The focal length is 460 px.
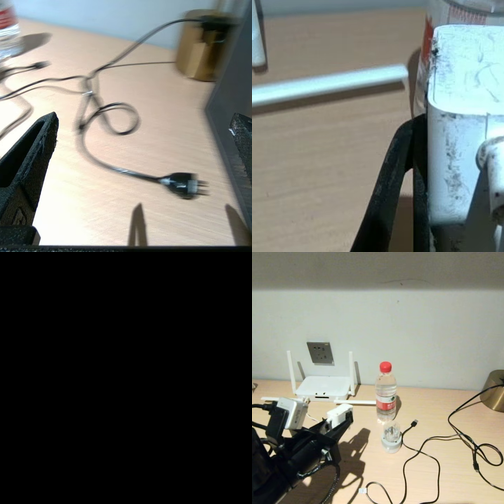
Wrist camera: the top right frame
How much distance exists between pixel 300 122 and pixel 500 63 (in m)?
0.253

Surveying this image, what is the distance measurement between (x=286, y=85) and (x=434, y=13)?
11.7cm

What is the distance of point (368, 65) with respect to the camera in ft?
1.270

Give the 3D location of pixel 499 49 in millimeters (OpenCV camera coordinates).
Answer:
(28, -18, 105)

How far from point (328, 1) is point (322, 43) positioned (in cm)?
11.4

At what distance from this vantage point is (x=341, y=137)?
0.331 metres

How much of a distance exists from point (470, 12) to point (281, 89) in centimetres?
14.2

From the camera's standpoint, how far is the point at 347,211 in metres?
0.288

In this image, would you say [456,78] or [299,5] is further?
[299,5]

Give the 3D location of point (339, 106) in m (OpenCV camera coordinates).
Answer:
(-0.028, -0.015, 0.352)

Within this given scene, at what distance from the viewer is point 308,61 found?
0.388 metres

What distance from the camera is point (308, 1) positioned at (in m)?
0.495

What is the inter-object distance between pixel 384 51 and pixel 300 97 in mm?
90

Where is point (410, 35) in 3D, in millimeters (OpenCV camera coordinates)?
(31, -83, 423)

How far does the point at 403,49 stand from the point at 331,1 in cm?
13.5

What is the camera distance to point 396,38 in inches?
16.37

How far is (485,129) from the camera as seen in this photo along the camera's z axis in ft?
0.280

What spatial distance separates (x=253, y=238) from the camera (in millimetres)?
275

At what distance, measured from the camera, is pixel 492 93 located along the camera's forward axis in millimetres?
89
